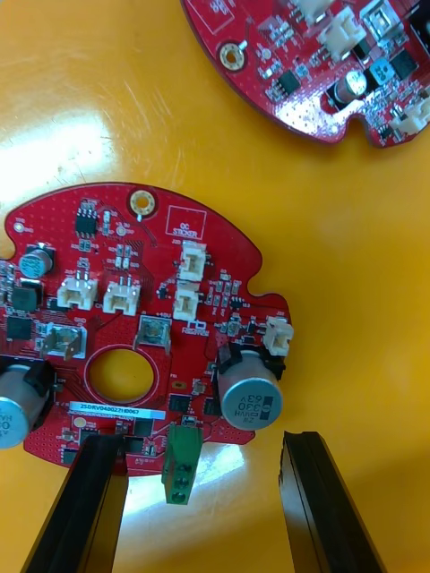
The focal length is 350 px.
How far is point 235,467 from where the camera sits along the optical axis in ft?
0.385

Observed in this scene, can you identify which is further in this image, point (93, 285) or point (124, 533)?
point (124, 533)

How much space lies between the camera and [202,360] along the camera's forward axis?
0.335ft

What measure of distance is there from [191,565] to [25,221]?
0.414 feet

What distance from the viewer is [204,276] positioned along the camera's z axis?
0.095 m

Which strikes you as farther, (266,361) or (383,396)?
(383,396)

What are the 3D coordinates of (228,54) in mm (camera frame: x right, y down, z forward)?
(5, -54, 84)

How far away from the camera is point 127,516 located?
117mm

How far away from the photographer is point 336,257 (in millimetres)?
110

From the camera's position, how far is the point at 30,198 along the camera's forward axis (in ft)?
0.323

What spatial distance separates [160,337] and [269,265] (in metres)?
0.039

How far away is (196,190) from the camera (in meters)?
0.102

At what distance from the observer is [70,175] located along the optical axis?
9.8 cm

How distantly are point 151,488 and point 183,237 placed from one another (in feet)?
0.279

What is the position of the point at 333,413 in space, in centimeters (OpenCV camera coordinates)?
(4.3, 4.6, 11.8)

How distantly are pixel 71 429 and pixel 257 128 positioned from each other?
105mm
